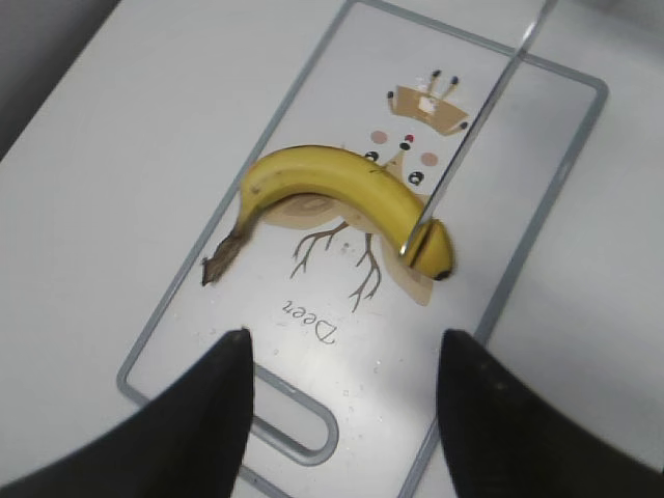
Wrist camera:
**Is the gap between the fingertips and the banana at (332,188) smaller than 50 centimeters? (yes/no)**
yes

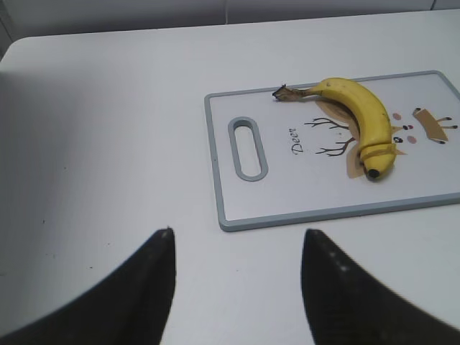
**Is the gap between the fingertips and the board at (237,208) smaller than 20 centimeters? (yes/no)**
no

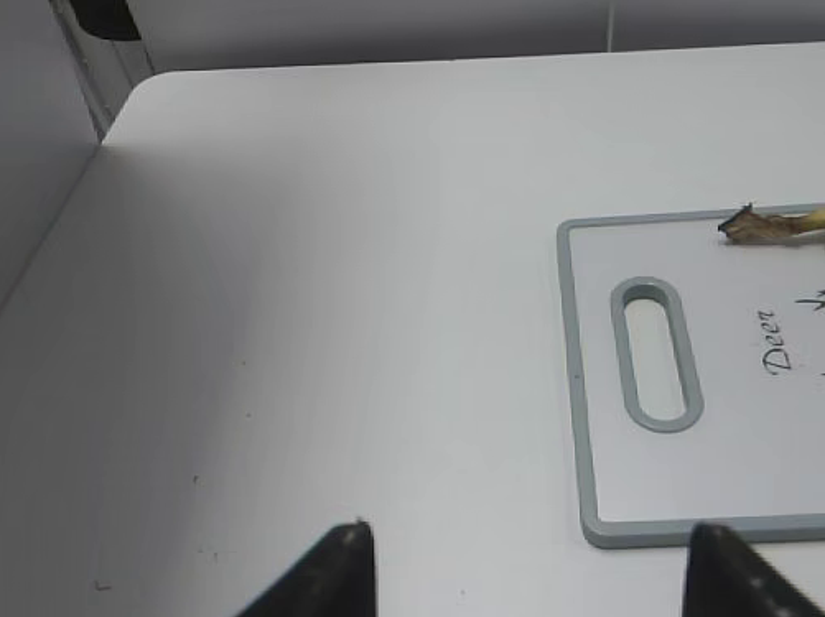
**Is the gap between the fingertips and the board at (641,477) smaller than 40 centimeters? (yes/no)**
yes

